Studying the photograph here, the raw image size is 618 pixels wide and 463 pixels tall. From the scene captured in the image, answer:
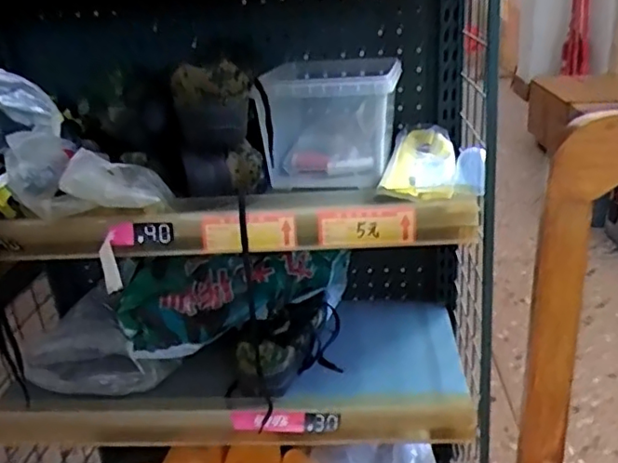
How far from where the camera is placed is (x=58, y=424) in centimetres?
72.0

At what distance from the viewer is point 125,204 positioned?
1.985 feet

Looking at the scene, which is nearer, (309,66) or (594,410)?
(309,66)

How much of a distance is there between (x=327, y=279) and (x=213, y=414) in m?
0.248

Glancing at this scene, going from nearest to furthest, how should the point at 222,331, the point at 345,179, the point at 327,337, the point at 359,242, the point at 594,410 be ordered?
the point at 359,242 < the point at 345,179 < the point at 222,331 < the point at 327,337 < the point at 594,410

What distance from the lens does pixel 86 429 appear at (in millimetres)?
722

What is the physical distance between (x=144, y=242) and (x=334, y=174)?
237 mm

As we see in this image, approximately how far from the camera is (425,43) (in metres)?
0.799

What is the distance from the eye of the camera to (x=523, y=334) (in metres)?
1.624

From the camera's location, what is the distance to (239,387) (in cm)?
75.4

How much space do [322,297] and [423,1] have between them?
0.422 m

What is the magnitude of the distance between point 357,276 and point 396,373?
213 mm

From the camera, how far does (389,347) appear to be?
816mm

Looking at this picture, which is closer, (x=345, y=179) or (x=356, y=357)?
(x=345, y=179)

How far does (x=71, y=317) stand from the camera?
852 mm

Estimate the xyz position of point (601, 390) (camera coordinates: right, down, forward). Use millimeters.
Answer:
(675, 368, 1378)

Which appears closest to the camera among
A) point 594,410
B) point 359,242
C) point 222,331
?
point 359,242

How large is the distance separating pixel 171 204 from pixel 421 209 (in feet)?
0.858

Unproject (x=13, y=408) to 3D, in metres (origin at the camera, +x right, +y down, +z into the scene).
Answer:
(-0.354, 0.212, 0.719)

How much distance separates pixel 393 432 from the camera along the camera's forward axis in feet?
2.296

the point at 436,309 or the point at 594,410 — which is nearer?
the point at 436,309

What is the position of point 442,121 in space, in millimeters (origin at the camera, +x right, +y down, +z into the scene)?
(180, -149, 811)

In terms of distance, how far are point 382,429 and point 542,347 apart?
1.174 ft
